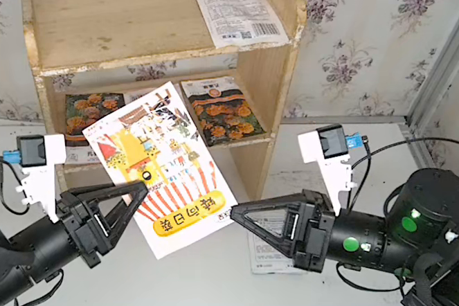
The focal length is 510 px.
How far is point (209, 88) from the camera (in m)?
0.985
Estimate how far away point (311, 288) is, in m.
0.955
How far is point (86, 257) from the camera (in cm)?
51.0
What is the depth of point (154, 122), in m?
0.556
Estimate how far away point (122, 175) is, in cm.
57.2
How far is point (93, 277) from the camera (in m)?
0.999
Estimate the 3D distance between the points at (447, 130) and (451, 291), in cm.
83.1
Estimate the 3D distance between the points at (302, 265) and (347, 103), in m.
0.850
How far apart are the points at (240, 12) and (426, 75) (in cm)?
63.7
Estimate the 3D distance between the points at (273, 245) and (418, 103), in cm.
88.2
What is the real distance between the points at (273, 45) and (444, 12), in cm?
53.7
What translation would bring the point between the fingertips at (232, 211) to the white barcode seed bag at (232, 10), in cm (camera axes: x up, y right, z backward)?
29.3, 3.2, -21.7
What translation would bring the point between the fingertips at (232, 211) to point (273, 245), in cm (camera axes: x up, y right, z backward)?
-3.5, 4.1, 2.0
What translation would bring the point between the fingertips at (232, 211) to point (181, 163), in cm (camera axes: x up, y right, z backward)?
5.3, -5.8, 0.4
